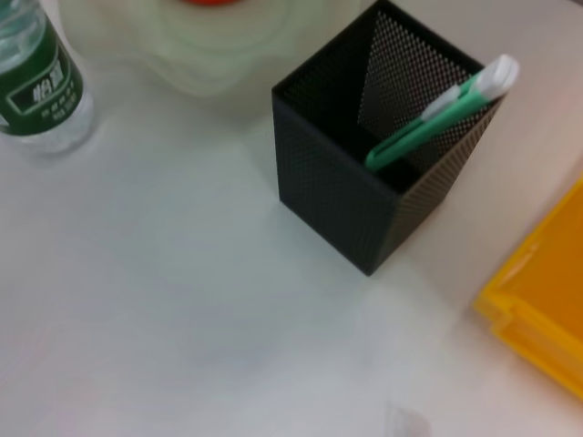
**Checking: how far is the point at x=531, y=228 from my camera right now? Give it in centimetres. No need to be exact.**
32 cm or so.

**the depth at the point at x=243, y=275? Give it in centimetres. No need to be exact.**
31 cm from the camera.

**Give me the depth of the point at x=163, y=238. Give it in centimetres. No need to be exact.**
Somewhere near 32 cm.

